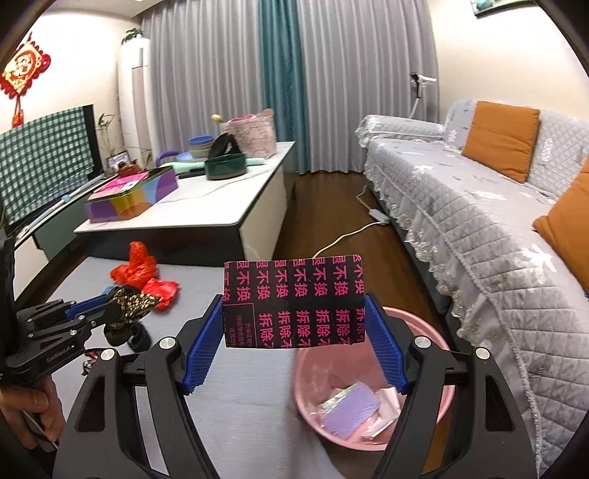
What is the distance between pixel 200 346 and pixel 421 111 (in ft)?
7.610

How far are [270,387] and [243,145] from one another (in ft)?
2.819

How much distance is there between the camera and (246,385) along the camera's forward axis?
233 mm

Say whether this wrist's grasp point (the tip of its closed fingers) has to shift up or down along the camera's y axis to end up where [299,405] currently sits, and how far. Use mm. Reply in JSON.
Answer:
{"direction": "down", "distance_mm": 171}

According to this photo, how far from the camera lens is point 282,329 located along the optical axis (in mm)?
110

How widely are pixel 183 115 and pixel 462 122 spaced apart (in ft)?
8.313

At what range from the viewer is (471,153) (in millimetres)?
910

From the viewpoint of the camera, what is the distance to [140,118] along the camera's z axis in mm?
1511

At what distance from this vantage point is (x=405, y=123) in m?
1.384

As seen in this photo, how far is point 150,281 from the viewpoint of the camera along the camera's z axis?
1.225 feet

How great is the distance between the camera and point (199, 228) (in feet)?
1.318

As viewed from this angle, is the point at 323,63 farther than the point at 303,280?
Yes

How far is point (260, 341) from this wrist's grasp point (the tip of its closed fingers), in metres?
0.032

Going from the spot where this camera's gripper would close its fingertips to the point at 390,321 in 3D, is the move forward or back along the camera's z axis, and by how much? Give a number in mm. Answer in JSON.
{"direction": "back", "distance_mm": 40}

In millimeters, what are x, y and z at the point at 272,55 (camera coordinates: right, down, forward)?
(-201, -1721, 1552)

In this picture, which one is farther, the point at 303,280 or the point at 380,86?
the point at 380,86

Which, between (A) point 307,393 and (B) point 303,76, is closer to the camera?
(A) point 307,393

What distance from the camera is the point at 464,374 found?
57 millimetres

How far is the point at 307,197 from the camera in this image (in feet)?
5.298

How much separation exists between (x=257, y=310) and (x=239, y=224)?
12.24 inches

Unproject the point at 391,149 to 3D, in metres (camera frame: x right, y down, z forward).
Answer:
(0.511, -0.483, 1.040)

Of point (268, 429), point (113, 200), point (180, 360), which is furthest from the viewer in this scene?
point (113, 200)

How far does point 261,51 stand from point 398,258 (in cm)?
209.1

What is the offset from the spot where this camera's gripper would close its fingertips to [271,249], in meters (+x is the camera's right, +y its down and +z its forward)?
(-0.072, -0.013, 0.560)

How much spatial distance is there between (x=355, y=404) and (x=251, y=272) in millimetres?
485

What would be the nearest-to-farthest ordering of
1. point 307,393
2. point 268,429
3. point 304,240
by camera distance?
point 268,429 < point 307,393 < point 304,240

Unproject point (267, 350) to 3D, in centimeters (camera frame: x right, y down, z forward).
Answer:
(-3.6, 14.6, 27.8)
